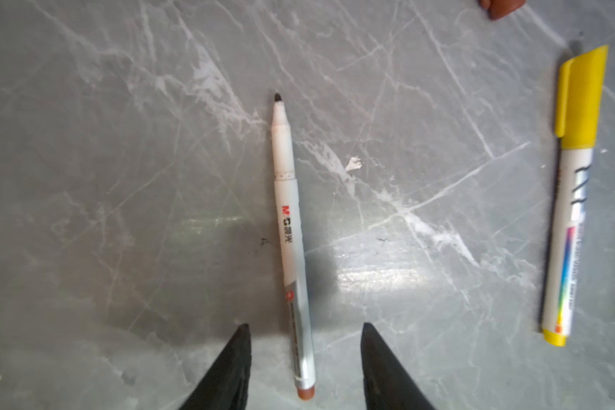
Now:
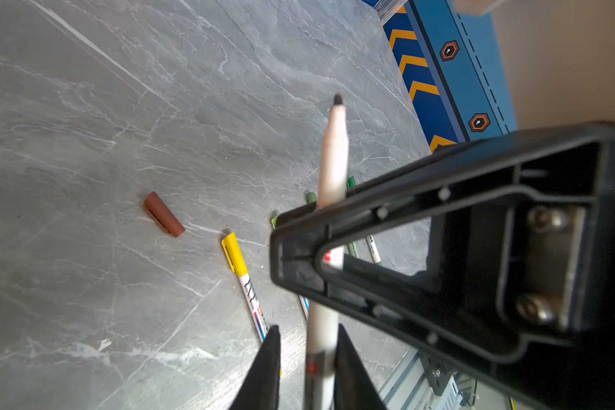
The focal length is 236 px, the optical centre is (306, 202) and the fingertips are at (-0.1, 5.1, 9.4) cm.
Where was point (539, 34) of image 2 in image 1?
out of view
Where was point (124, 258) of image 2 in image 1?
[407, 30]
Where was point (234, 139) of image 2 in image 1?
out of view
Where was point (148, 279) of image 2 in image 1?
[428, 87]
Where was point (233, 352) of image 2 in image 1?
[501, 269]
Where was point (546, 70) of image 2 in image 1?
out of view
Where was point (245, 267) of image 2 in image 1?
[593, 134]
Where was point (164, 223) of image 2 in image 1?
out of view
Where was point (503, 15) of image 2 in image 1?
out of view
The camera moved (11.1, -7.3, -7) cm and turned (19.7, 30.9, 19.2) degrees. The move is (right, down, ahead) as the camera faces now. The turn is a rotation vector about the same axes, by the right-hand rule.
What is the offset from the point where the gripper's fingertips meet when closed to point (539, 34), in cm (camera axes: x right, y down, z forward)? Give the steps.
Same point in image 1: out of view, so can't triangulate
Depth ≈ 7.4 cm
Right of the camera ≈ 7.4 cm
Down from the camera ≈ -5.0 cm
Offset = (right, down, depth) - fingertips = (7.4, -5.0, 7.4) - (-0.1, 5.1, 9.4) = (7.5, -10.1, -2.0) cm
Between the fingers? no
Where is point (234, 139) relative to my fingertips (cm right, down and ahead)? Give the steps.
Same point in image 1: out of view, so can't triangulate
Depth ≈ 28.3 cm
Right of the camera ≈ -8.6 cm
Down from the camera ≈ -7.0 cm
Offset = (right, down, depth) - fingertips = (-8.6, -7.0, 28.3) - (-0.1, 5.1, 9.4) = (-8.5, -12.1, 18.9) cm
Between the fingers? no
